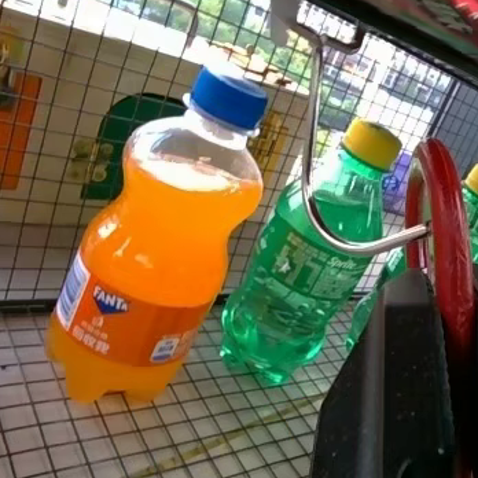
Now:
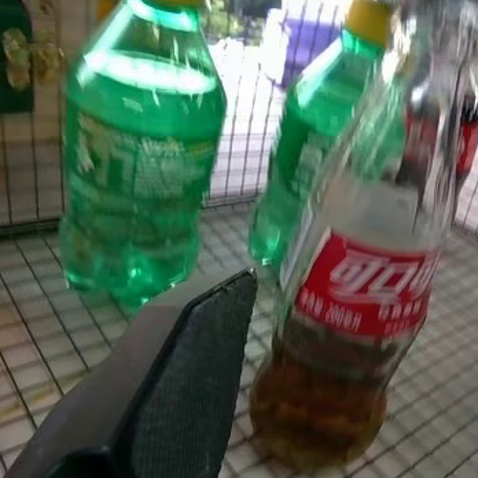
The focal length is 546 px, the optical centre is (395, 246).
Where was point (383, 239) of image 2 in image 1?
out of view
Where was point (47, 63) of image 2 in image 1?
hidden
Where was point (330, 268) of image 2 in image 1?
out of view
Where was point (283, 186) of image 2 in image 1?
hidden
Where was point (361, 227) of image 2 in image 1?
out of view
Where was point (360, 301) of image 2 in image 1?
out of view
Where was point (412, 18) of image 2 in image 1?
out of view
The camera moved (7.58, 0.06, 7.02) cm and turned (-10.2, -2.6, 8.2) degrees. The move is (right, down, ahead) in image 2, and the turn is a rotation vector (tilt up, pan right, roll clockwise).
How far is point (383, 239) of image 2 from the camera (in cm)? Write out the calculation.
Same point in image 1: out of view, so can't triangulate
Estimated depth ≈ 17.0 cm
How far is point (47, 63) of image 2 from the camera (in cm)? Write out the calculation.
Same point in image 1: hidden, so can't triangulate
Estimated depth ≈ 32.9 cm
